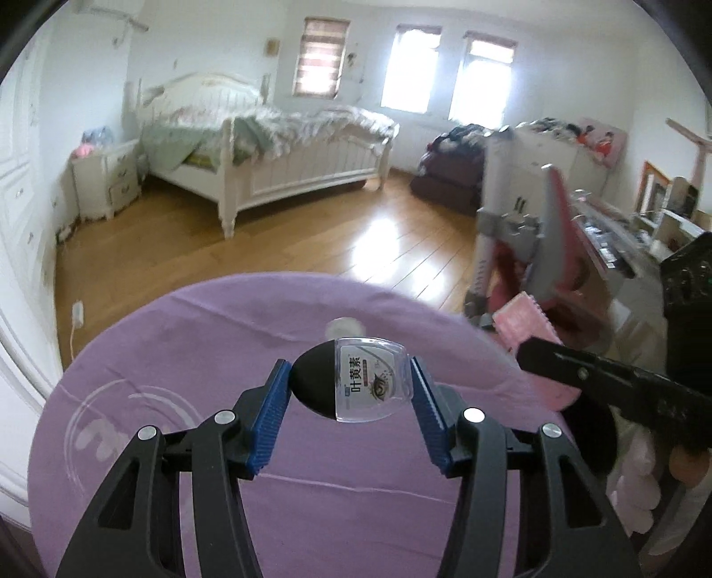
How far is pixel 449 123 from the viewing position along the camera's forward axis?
2.916 m

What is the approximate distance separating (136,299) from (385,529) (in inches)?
55.16

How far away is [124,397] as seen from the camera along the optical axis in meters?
0.182

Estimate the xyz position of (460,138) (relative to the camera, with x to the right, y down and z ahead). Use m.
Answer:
(1.187, -1.702, 2.411)

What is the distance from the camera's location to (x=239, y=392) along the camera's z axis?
0.225 m

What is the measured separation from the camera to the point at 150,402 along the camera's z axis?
190 mm

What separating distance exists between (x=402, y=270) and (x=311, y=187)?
3.350 ft

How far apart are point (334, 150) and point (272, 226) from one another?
2.691 ft

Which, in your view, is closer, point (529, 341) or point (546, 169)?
point (529, 341)

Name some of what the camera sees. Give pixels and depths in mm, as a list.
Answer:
- black cap (316, 379): 115 mm
- purple tablecloth (178, 347): 243 mm
- white bed (287, 159): 1617 mm

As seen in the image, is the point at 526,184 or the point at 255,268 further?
the point at 526,184

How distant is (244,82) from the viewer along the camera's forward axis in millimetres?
2689

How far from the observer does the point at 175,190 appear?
2.123 metres

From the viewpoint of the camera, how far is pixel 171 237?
150.1cm

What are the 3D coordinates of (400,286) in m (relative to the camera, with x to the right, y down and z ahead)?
(0.270, -0.060, 1.459)

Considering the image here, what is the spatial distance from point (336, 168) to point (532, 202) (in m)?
1.823

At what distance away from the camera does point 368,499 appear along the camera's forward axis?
0.169m

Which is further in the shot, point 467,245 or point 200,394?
point 467,245
